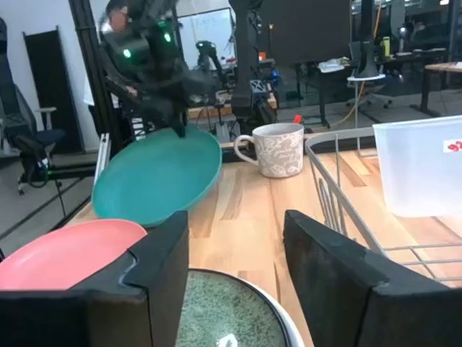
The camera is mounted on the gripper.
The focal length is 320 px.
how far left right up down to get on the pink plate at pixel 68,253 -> left by 22.9 cm, down by 21.4 cm
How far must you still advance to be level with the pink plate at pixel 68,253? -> 28.8 cm
